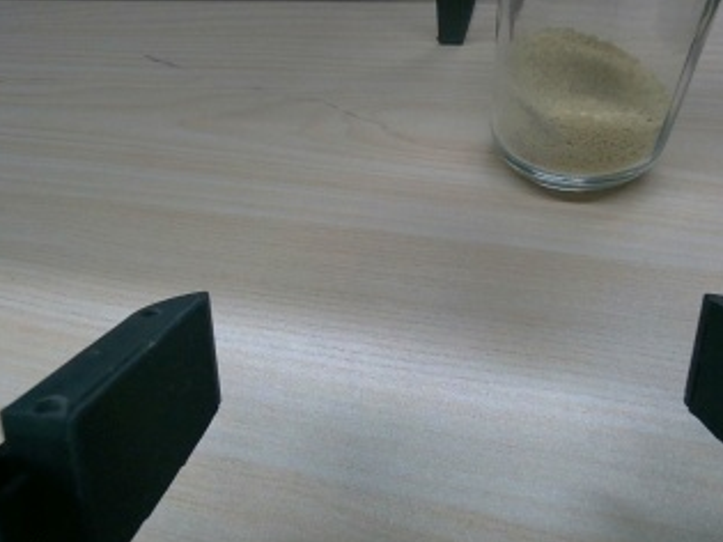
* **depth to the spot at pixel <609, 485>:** 12.5cm
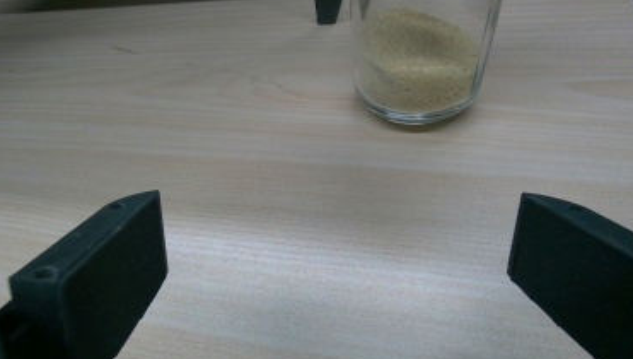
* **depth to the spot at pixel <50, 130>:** 24.8cm
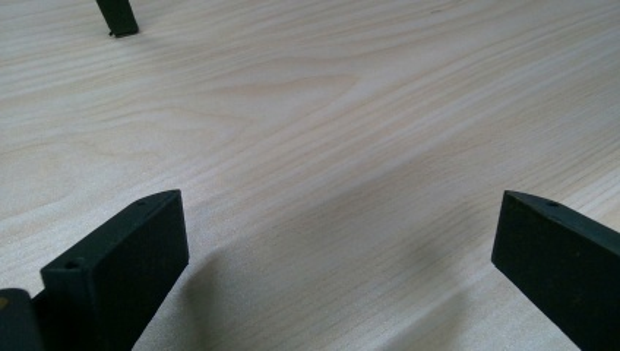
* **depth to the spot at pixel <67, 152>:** 17.2cm
